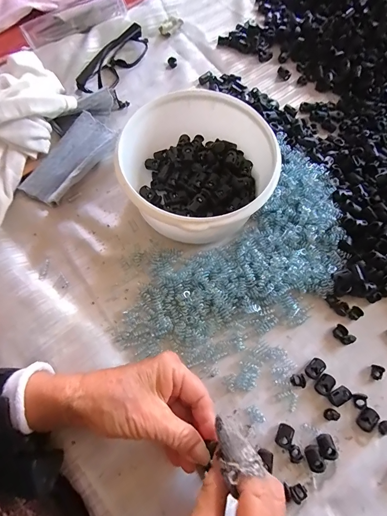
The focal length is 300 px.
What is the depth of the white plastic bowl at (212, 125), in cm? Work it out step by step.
Edge pixels: (114, 165), (281, 165)
True span ≈ 18.0 cm
Apparent span = 281 - 114 = 167 px
Depth = focal length × true span / apparent span = 300 × 18.0 / 167 = 32.3 cm
